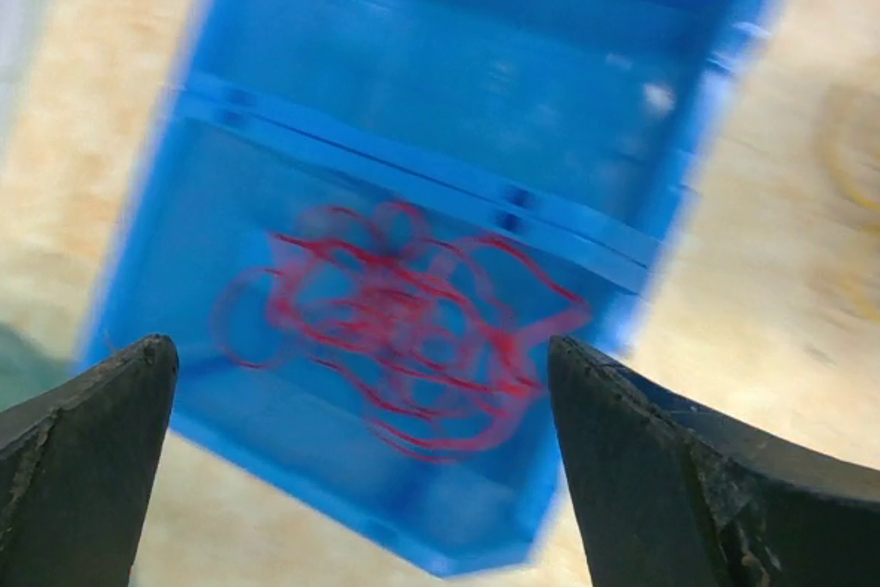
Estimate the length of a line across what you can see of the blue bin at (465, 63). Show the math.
Actual span ≈ 23.2 cm
Edges: (189, 60), (657, 262)
Span in pixels = √((657 - 189)² + (262 - 60)²) = 510 px
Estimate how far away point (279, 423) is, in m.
0.334
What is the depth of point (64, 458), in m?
0.095
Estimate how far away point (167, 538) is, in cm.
43.1
